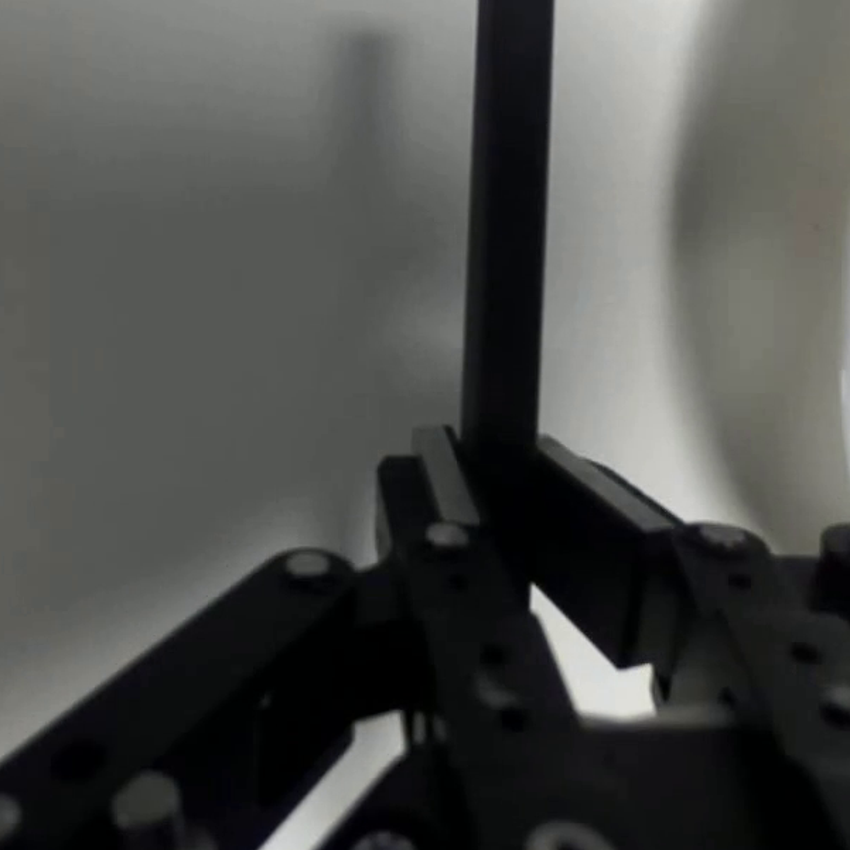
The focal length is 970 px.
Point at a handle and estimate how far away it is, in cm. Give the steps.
Pixel: (509, 184)
Edges: (470, 201), (546, 204)
Apparent size = √((546 − 470)² + (204 − 201)²) = 76 px
Physical size ≈ 1.1 cm
Distance = focal length × physical size / apparent size = 970 × 1.1 / 76 = 14.0 cm
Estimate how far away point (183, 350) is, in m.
0.202
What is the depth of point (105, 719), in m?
0.095
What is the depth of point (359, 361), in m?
0.201
